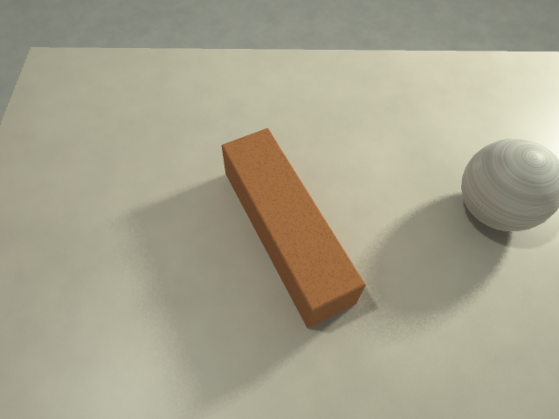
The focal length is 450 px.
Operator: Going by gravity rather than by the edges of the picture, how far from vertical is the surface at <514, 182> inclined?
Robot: About 52 deg
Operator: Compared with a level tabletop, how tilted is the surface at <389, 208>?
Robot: About 0 deg
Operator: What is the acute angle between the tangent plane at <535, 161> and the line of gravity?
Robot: About 83 deg
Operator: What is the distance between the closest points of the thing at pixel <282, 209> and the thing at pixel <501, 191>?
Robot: About 3.5 inches
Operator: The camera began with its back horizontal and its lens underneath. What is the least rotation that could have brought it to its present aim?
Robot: About 30 deg
